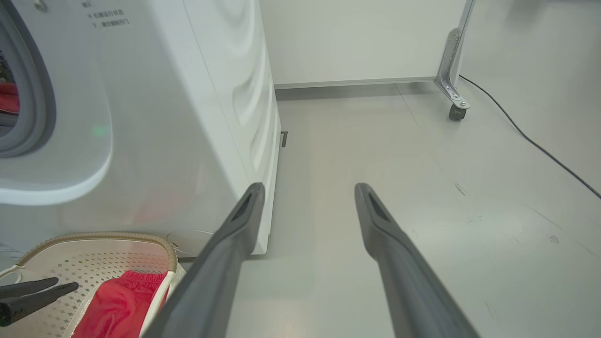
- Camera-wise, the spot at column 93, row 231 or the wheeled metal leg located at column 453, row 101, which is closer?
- The spot at column 93, row 231
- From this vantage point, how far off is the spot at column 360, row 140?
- Approx. 739 mm
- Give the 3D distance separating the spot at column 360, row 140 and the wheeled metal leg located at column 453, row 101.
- Approx. 336 mm
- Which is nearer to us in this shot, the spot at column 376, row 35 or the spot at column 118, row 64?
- The spot at column 118, row 64
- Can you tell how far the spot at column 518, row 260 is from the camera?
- Approx. 429 mm
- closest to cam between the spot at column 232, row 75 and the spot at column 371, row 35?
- The spot at column 232, row 75
